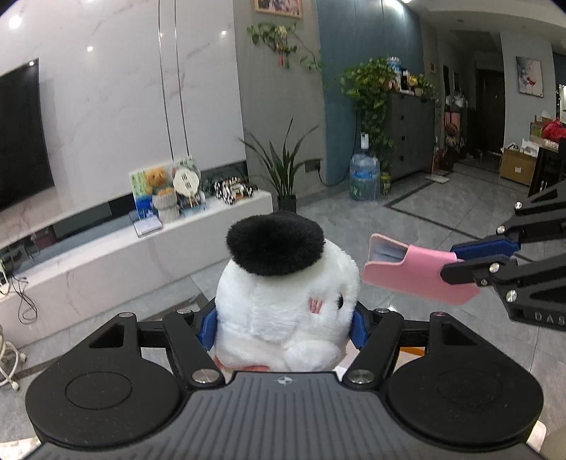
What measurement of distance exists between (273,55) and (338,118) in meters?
0.826

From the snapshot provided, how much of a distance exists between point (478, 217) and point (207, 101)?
7.396ft

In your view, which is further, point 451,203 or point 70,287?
point 451,203

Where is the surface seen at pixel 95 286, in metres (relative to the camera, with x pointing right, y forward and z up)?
(-0.973, 1.090, -0.249)

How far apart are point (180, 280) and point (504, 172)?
4.258m

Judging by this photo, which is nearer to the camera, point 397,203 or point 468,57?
point 397,203

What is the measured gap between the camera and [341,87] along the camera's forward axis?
1.913m

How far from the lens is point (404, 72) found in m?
2.320

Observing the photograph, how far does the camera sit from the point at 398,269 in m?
0.193

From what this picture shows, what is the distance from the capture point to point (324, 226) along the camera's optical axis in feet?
6.043

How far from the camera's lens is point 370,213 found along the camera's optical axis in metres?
1.993

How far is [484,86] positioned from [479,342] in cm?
673.7

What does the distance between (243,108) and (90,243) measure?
50.28 inches

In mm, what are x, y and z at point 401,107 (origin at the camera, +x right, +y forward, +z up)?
(1122, 2124, 1250)

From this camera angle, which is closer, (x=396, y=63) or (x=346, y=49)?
(x=346, y=49)

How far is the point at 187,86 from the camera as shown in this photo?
129.3 centimetres

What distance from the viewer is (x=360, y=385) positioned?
5.5 cm

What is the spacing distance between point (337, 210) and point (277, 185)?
61.1cm

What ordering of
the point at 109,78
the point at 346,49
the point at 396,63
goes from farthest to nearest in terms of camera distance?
the point at 396,63 → the point at 346,49 → the point at 109,78

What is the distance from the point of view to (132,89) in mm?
1101

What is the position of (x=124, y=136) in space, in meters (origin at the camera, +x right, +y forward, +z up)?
(-0.877, 1.178, 0.558)

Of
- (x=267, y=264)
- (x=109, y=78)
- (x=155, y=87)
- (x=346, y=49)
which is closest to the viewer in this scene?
(x=267, y=264)

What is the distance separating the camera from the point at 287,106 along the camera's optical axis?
1787 mm
